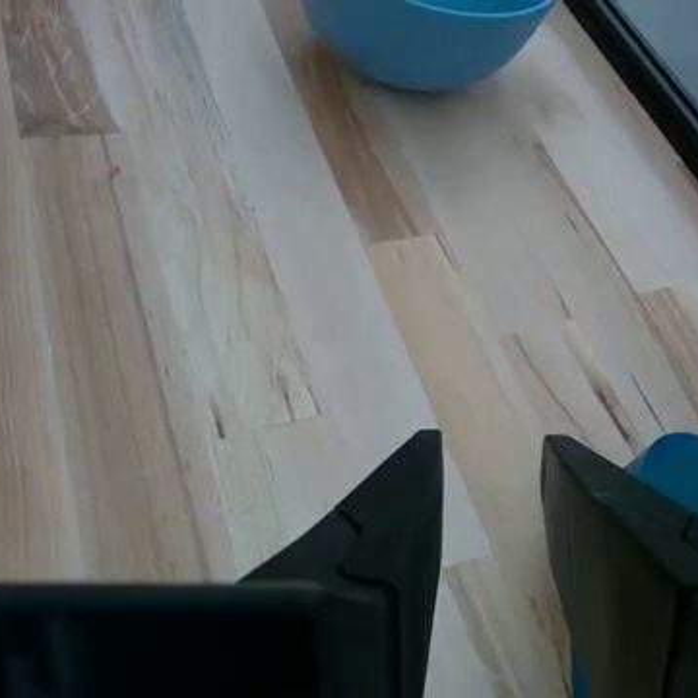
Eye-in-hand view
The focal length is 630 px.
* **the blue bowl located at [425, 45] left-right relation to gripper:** Left.
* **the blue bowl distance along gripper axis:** 24.4 cm.
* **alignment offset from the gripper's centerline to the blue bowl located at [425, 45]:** 1.7 cm left and 8.9 cm up.
